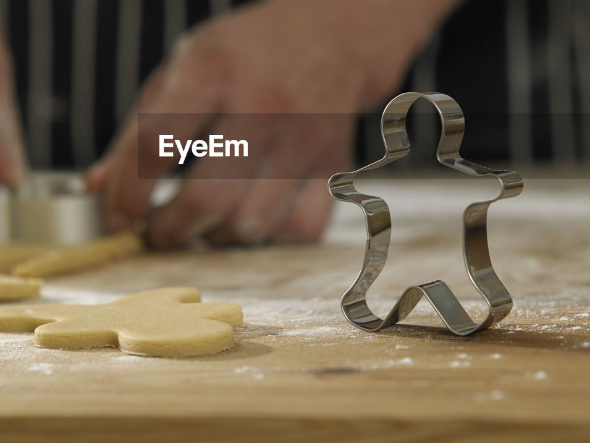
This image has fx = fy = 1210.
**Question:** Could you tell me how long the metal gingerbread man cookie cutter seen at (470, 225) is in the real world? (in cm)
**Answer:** 8.3

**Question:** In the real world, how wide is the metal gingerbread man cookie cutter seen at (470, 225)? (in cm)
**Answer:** 5.5

